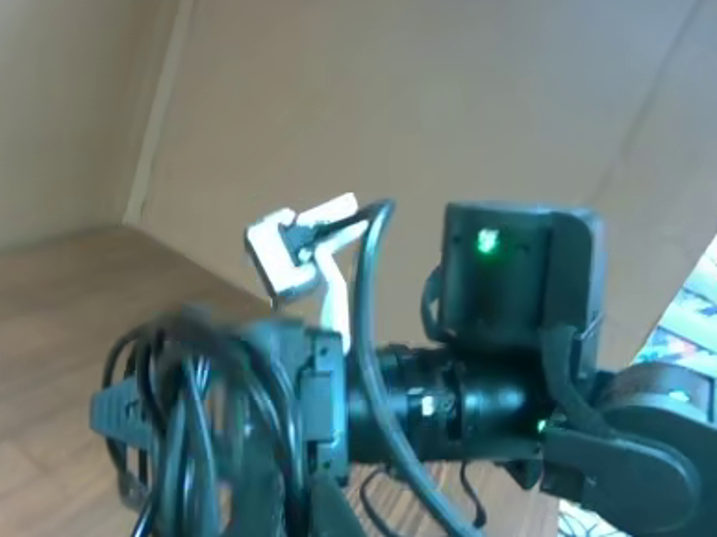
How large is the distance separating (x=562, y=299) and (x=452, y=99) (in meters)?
0.57

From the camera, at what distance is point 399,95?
0.81 m

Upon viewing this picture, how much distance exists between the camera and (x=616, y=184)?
0.73 m

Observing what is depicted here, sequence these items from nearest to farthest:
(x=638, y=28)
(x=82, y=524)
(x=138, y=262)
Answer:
(x=82, y=524)
(x=638, y=28)
(x=138, y=262)

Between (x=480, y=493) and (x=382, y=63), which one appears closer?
(x=480, y=493)

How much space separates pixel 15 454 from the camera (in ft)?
1.67

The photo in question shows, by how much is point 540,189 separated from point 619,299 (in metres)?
0.17

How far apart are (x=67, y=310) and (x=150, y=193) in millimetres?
314

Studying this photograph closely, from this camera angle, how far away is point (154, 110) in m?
0.94

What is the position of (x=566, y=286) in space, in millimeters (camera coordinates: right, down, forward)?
(86, 8, 261)

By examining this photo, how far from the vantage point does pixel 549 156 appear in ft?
2.48

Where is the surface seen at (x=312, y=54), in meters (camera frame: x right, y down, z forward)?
(-0.066, -0.295, 0.836)

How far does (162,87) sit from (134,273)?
298 millimetres

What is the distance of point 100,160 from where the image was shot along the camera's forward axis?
35.17 inches

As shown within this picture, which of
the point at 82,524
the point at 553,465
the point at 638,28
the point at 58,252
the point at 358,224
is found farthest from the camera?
the point at 58,252

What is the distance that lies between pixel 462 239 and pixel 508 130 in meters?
0.54

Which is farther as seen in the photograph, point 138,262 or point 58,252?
point 138,262

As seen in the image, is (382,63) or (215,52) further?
(215,52)

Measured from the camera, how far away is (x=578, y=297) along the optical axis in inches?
10.18

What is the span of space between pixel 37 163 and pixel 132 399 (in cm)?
68.7

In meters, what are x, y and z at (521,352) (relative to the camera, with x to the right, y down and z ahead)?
(0.072, 0.038, 0.277)

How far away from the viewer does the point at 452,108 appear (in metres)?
0.79

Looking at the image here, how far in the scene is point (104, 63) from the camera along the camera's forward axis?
0.81 metres
